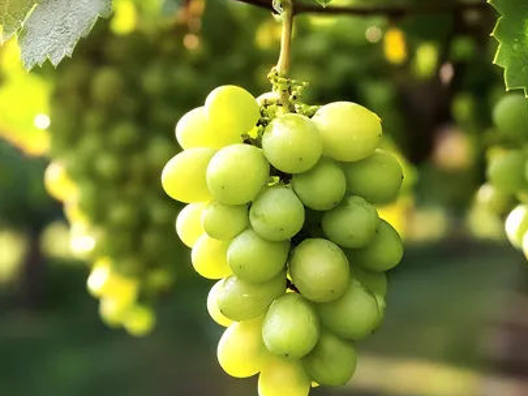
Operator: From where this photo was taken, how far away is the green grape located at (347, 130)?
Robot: Roughly 45.5 cm.
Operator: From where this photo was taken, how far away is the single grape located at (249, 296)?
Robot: Roughly 45.1 cm.
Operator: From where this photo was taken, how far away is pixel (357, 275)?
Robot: Roughly 47.8 cm.
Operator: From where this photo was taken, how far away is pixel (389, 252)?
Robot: Roughly 46.7 cm.
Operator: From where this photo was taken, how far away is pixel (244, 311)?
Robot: Roughly 45.2 cm.
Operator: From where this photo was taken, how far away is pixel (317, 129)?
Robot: Roughly 45.6 cm.
